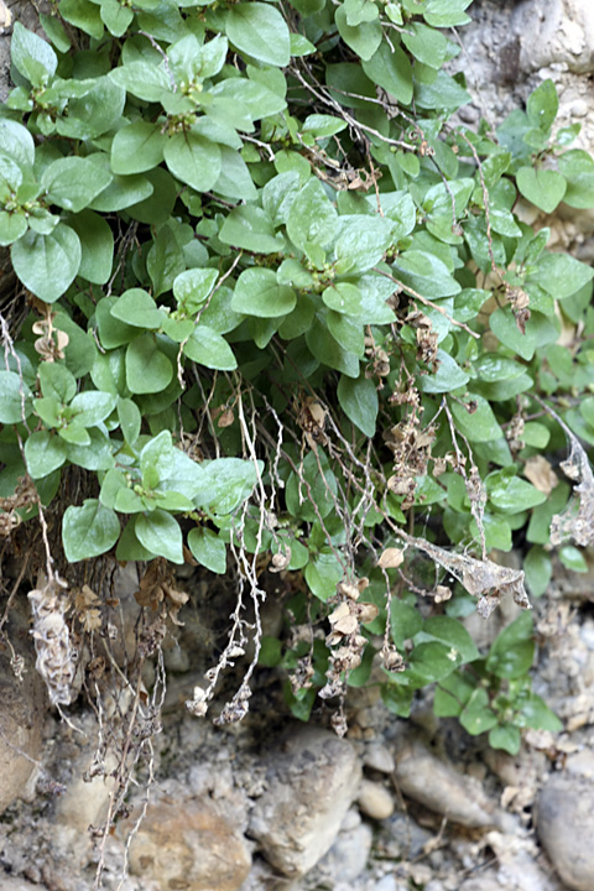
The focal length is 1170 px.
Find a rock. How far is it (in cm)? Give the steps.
Pixel: (305, 798)
Edge pixels: (280, 870), (328, 731)
Size in pixels = sqrt((328 - 280)^2 + (870 - 731)^2) = 147 px
Real size: about 9.1 cm
Distance = focal length * real size / size in pixels = 1170 * 9.1 / 147 = 72.4 cm
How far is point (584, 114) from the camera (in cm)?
73.3
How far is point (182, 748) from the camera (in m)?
0.721
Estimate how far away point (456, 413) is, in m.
0.649
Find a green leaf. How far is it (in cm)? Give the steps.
Pixel: (47, 261)
Edge pixels: (32, 291), (66, 225)
Size in pixels = sqrt((66 - 32)^2 + (291 - 225)^2) = 74 px
Real size: about 3.4 cm
Distance = focal length * real size / size in pixels = 1170 * 3.4 / 74 = 53.8 cm
